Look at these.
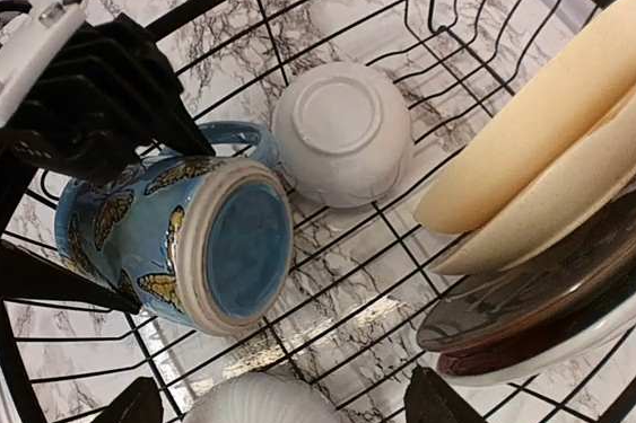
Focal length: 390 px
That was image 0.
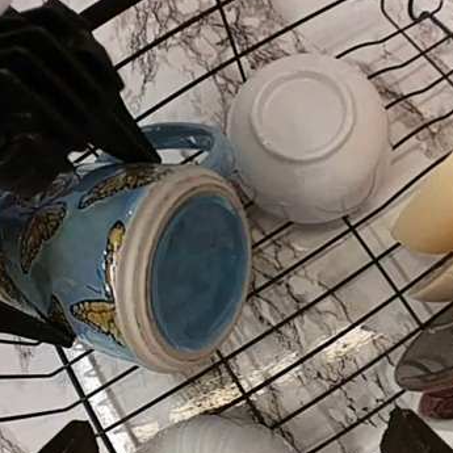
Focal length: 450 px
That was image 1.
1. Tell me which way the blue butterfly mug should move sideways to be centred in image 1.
right
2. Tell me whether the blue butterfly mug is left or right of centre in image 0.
left
